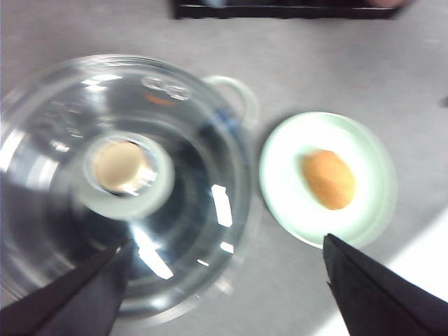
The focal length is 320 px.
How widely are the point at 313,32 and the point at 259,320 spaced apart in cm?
46.7

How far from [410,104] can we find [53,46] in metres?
0.578

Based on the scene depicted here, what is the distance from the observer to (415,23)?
61.4 cm

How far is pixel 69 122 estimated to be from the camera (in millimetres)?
329

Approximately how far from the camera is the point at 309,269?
0.451 meters

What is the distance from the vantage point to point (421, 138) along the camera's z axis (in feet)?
1.806

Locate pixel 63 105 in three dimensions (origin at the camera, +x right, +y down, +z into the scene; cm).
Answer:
(-16.4, -6.0, 30.9)

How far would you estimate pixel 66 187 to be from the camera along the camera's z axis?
359 millimetres

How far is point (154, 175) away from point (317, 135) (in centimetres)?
32.1

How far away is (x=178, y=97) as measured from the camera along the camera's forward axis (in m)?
0.317

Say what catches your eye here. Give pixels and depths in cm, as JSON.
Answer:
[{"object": "lid", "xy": [197, 210], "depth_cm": 40.2}]

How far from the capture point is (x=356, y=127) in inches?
19.68

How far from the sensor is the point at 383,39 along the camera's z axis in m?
0.586

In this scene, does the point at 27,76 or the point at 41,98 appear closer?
the point at 41,98

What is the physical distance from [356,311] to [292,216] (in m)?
0.365

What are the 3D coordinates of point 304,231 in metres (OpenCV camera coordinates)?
(0.103, 0.092, 0.457)
